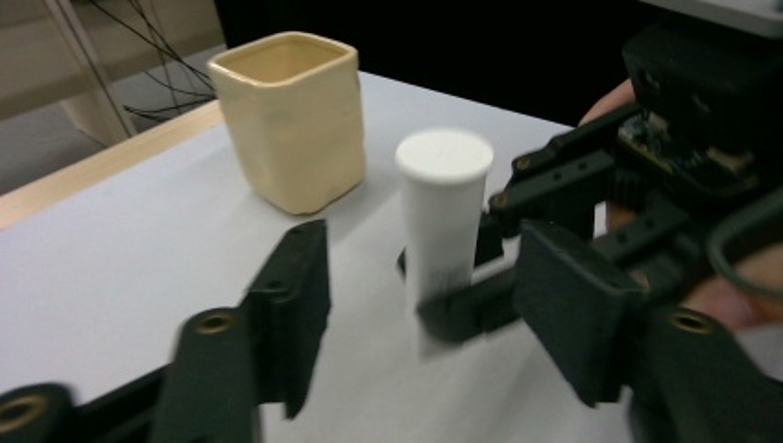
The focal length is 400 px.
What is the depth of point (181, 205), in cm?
33.7
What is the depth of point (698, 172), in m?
0.129
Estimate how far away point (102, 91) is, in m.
1.451
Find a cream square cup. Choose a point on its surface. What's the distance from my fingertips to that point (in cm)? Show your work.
Where the fingertips would meet: pixel (425, 248), depth ~ 11.4 cm
Cream square cup: pixel (290, 119), depth ~ 25.5 cm
Forward = object depth - fingertip depth = 25.5 - 11.4 = 14.1 cm
Right of the fingertips ~ -7.3 cm
Down from the fingertips ~ -7.3 cm
Straight-line distance = sqrt(forward**2 + right**2 + down**2) = sqrt(14.1**2 + (-7.3)**2 + (-7.3)**2) = 17.5 cm
